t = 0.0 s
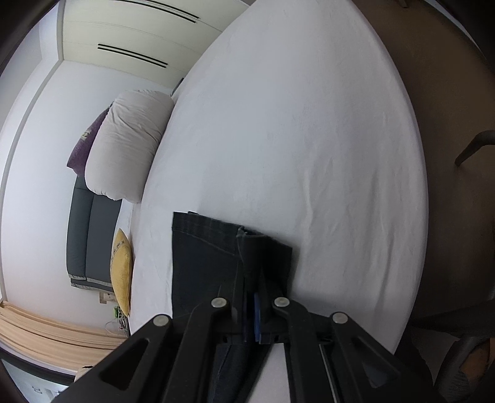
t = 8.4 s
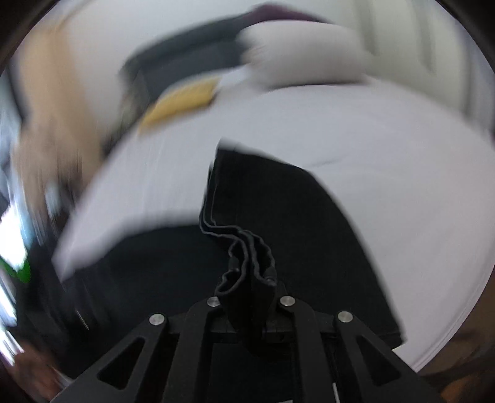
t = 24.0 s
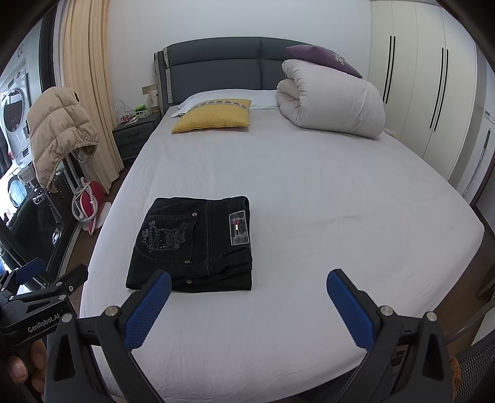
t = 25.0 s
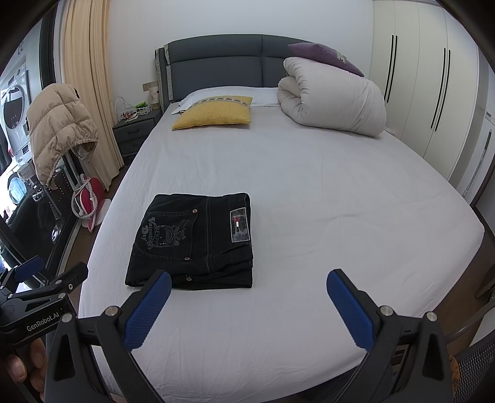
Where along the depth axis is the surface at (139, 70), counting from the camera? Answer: 127.3 centimeters
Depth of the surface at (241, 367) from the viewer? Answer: 22.3 centimeters
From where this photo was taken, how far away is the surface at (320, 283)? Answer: 32.7 centimeters
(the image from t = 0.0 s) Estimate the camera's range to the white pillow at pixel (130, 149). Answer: 71.2 centimeters
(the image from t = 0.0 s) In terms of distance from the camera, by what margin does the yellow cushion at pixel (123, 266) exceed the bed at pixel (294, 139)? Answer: 67.4 centimeters
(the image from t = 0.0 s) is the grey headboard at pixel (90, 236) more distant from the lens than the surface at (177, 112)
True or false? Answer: True
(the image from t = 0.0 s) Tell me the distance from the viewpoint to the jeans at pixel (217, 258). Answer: 17.7 centimeters
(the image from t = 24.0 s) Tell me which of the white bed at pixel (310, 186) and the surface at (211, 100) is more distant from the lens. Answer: The surface at (211, 100)
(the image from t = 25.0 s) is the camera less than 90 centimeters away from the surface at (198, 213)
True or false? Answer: True
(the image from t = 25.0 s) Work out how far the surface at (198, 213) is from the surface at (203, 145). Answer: 45.6 centimeters
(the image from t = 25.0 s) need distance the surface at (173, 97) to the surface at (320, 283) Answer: 188.7 centimeters
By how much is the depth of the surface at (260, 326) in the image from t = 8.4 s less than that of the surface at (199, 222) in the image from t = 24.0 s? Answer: 34.1 centimeters
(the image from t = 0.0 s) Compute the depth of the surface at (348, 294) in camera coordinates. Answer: 8.4 centimeters
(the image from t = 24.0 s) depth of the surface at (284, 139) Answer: 82.9 centimeters
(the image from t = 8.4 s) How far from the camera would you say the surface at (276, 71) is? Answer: 63.5 centimeters
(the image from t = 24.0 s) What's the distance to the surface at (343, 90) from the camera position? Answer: 75.9 centimeters
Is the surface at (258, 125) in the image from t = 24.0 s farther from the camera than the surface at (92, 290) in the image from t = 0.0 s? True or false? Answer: False
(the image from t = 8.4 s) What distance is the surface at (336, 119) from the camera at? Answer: 46.4 centimeters
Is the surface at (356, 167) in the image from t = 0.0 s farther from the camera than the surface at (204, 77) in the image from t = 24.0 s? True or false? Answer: False
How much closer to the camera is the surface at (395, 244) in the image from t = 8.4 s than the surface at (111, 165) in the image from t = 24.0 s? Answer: 124.7 centimeters
